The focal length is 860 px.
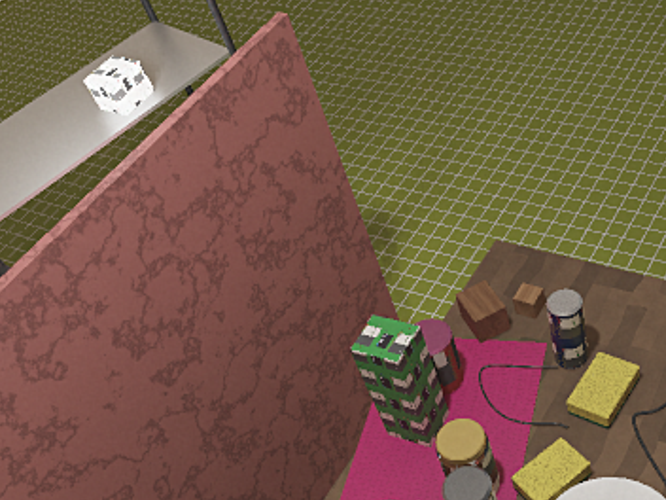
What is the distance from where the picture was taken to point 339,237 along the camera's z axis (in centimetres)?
171.1

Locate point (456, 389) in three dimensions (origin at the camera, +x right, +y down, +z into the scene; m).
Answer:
(0.192, 0.216, 1.318)

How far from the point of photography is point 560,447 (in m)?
1.15

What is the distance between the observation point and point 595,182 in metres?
2.74

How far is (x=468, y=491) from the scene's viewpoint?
41.33 inches

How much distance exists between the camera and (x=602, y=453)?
116.4cm

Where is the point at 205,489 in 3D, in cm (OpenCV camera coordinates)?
(-22.8, 42.7, 153.8)

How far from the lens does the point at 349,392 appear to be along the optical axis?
6.085 feet

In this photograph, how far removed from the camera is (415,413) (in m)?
1.20

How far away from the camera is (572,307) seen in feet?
3.94

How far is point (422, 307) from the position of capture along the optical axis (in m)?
2.57

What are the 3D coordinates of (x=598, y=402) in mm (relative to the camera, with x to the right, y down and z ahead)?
(384, 218, 1192)
